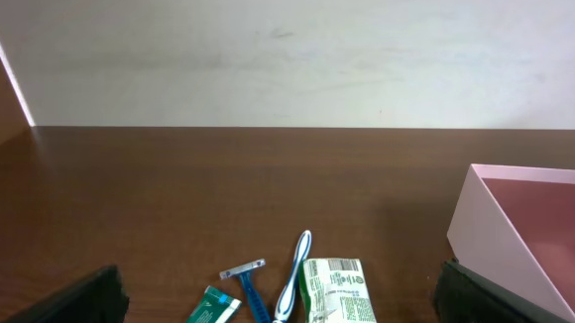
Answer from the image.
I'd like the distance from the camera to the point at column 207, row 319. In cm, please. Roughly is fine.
26 centimeters
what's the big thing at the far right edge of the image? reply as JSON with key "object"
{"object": "pink open box"}
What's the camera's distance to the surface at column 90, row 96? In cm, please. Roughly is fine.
62 centimeters
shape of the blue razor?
T-shaped, with a long handle
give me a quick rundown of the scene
A dark brown wooden tabletop against a pale wall, with a few small items near the bottom: a green packet, a blue razor, a blue and white toothbrush-like handle and a white and green package with a barcode. A pink open box sits on the right, and dark blurry gripper fingers show at the lower left and right.
